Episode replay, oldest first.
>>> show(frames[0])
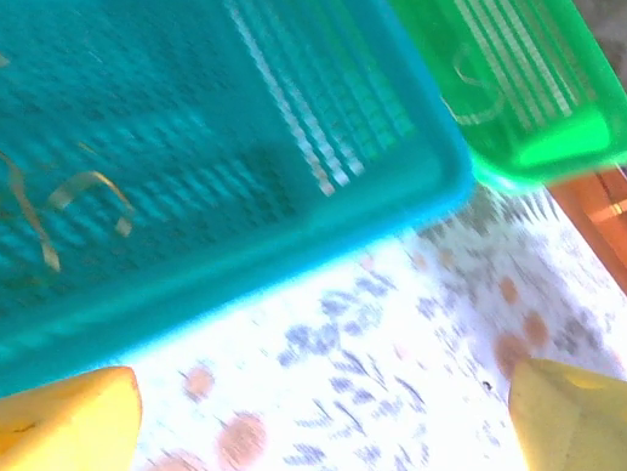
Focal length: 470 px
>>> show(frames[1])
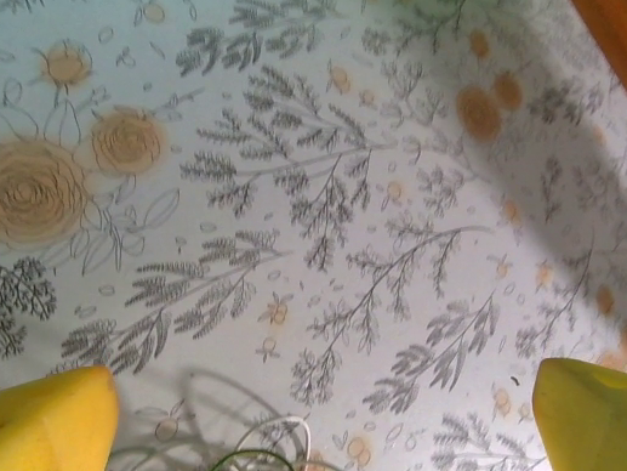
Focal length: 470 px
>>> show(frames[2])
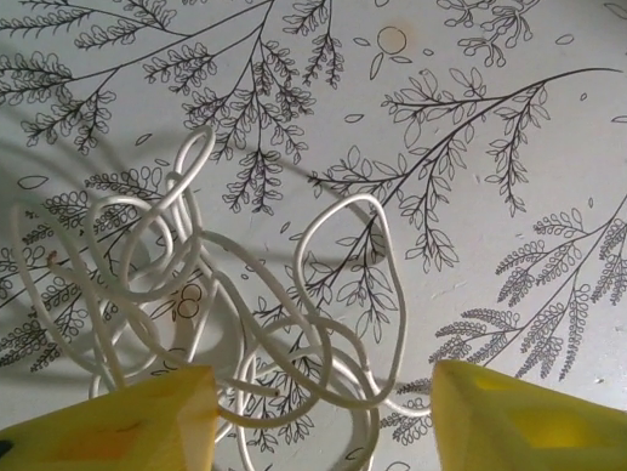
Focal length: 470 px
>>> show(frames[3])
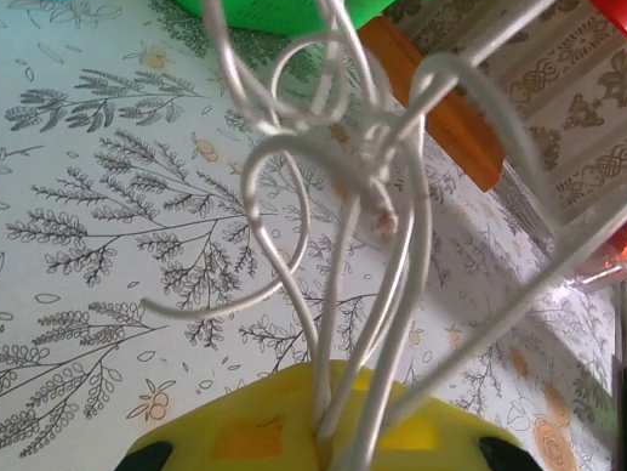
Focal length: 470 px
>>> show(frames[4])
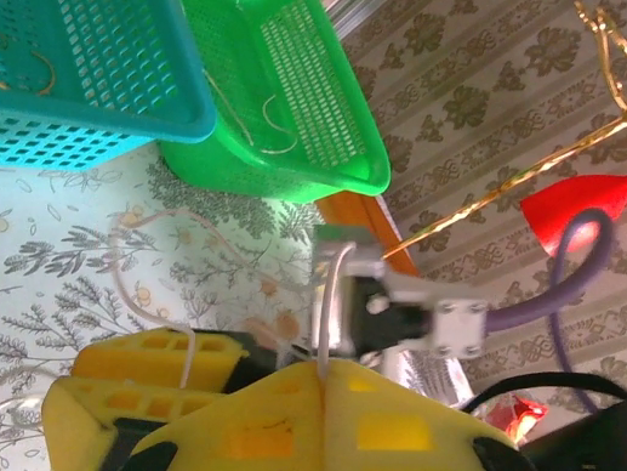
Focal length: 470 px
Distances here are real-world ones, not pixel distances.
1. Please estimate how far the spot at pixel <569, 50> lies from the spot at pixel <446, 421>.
69.0 cm.
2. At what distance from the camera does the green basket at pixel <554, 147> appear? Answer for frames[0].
44.1 cm.
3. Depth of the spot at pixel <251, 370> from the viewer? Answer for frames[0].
26.0 cm.
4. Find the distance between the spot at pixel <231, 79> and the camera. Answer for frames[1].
22.3 cm.
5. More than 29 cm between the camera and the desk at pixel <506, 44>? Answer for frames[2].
No.
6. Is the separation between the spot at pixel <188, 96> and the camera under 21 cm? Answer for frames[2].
Yes.
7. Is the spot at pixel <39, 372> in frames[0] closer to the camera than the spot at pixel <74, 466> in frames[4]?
Yes.
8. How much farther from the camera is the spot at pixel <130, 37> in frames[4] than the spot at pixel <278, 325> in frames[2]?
21.5 cm.
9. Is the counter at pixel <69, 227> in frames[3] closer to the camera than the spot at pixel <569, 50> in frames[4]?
Yes.
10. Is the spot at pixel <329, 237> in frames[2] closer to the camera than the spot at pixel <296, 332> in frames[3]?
Yes.
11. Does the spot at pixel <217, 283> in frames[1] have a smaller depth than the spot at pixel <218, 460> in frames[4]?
No.
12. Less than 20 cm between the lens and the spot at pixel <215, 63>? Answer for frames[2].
Yes.
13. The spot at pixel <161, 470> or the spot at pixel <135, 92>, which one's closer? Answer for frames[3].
The spot at pixel <161, 470>.
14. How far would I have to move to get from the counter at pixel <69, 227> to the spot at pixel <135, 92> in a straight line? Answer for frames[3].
9.0 cm.
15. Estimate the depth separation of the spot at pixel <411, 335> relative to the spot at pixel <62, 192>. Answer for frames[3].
8.7 cm.
